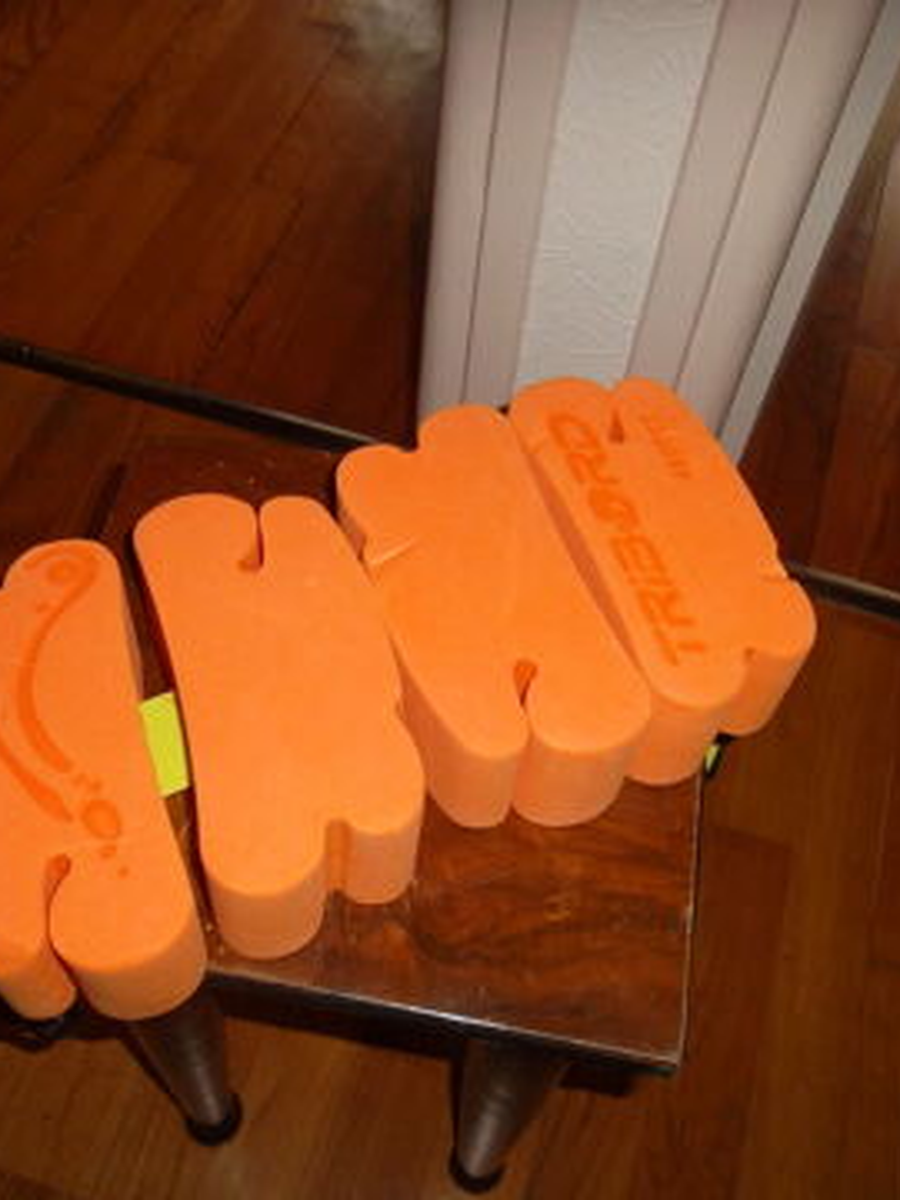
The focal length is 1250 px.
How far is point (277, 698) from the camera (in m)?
0.529
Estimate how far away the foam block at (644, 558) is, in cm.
62.4
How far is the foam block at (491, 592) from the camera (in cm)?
59.9
